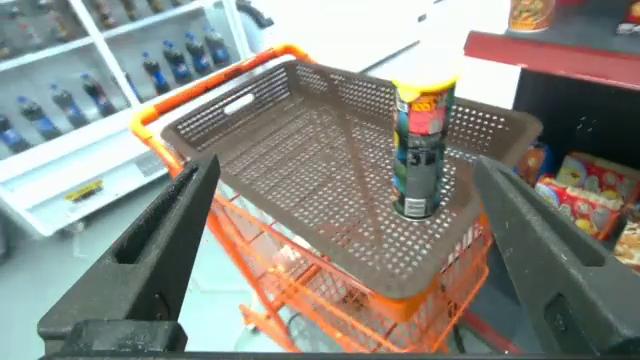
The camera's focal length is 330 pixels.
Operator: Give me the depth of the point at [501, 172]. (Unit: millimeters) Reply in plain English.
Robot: 112 millimetres, roughly.
